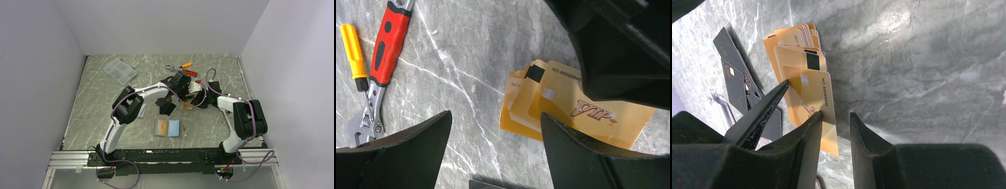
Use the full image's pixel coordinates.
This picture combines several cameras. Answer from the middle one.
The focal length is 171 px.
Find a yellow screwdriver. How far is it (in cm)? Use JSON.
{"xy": [353, 46], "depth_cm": 24.1}
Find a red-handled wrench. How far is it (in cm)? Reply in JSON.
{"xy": [385, 46], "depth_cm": 21.6}
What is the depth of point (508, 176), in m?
0.19
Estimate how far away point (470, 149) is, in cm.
20.7
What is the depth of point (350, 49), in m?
0.24
